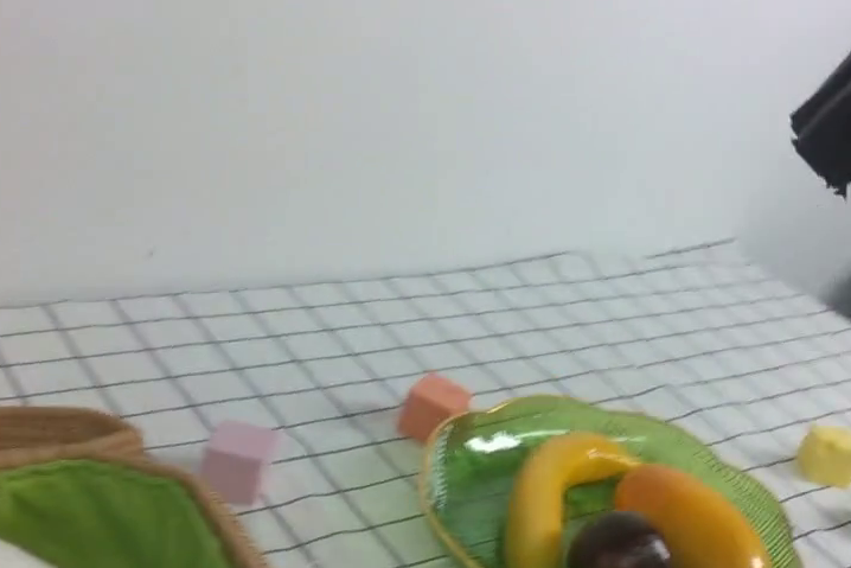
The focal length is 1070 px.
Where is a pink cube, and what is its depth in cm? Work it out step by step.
Position in the image: (242, 444)
Edges: (205, 449), (263, 471)
Size in the image = √((263 - 205)² + (471 - 449)²) = 62 px
Physical size ≈ 3.6 cm
Distance = focal length · physical size / size in the image = 1070 · 3.6 / 62 = 62.1 cm
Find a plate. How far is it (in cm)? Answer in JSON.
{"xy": [479, 446], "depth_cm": 71.7}
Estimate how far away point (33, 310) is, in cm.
78.2
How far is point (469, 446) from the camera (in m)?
0.710
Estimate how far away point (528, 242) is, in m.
1.041
